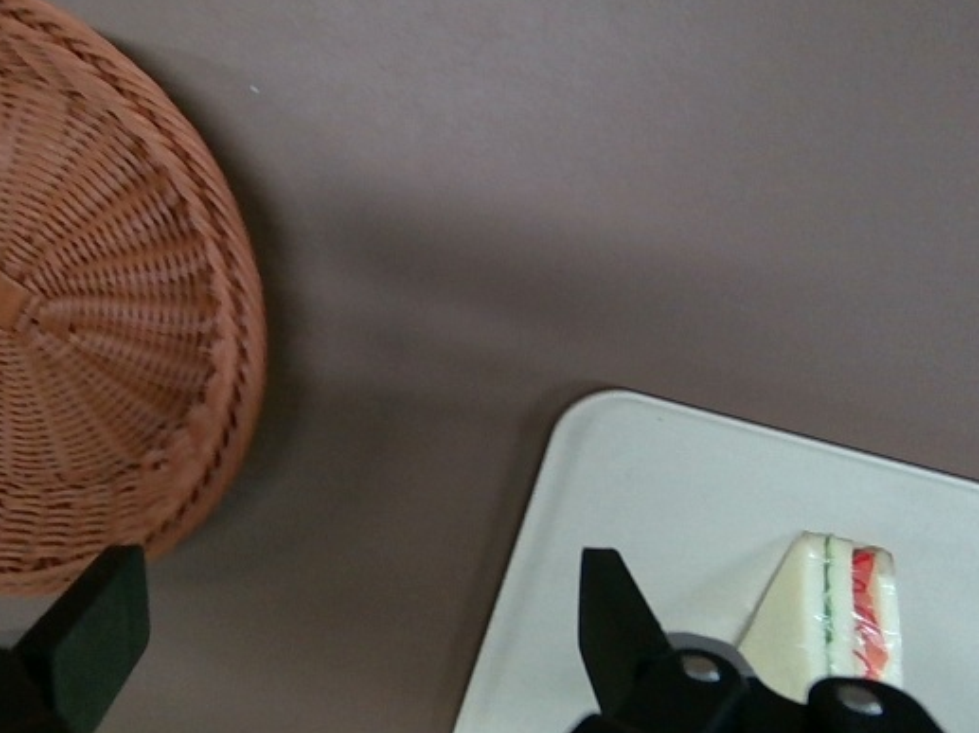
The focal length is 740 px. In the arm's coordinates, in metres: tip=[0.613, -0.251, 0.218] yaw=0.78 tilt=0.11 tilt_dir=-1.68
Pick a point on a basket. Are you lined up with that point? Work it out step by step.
Basket: at (4, 292)
Where the gripper would land: (432, 325)
Error right in the image ≈ -0.219 m
Error up in the image ≈ 0.018 m
Image right, in the arm's axes = (cos(yaw), sin(yaw)) = (cos(0.78), sin(0.78)) = (0.711, 0.703)
Image up, in the arm's axes = (-sin(yaw), cos(yaw)) = (-0.703, 0.711)
Move = error right · image right + error up · image up = -0.219 · (0.711, 0.703) + 0.018 · (-0.703, 0.711) = (-0.168, -0.141) m
Goal = tip + move = (0.613, -0.251) + (-0.168, -0.141) = (0.445, -0.392) m
Distance to move = √((-0.168)² + (-0.141)²) = 0.219 m
Lined up (within 0.02 m)? 0.219 ≥ 0.02, so no
